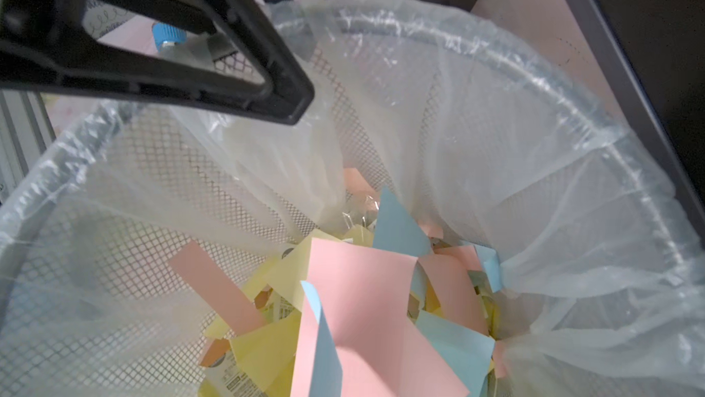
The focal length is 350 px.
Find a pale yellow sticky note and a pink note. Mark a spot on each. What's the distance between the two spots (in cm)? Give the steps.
Pale yellow sticky note: at (287, 274), depth ≈ 23.5 cm
Pink note: at (191, 263), depth ≈ 18.6 cm
Offset across the image ≈ 3.8 cm
Depth offset = 23.5 − 18.6 = 4.9 cm
Distance = √(offset across the image² + depth offset²) = √(3.8² + 4.9²) = 6.2 cm
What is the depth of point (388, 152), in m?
0.18
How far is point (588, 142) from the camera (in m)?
0.11
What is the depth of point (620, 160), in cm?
10.4
